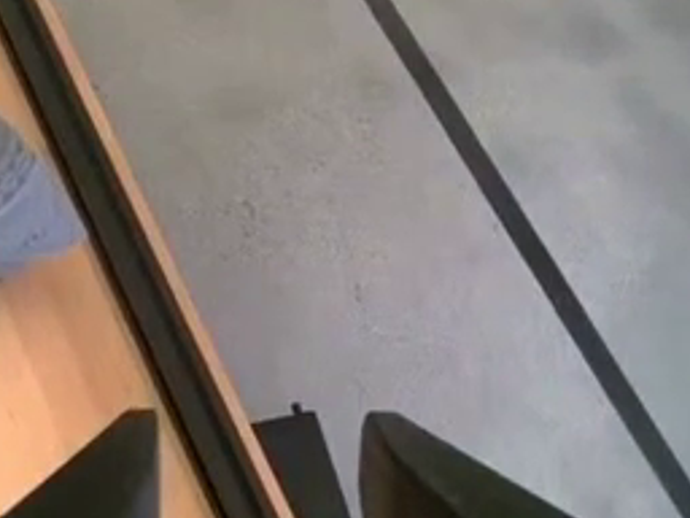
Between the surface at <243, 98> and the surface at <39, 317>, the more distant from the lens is the surface at <243, 98>.
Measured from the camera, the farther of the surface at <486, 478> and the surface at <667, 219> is the surface at <667, 219>.
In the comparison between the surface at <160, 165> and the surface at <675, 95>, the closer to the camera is the surface at <160, 165>.
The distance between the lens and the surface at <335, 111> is 1.85 metres.
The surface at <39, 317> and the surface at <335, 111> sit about 1.50 metres from each other.
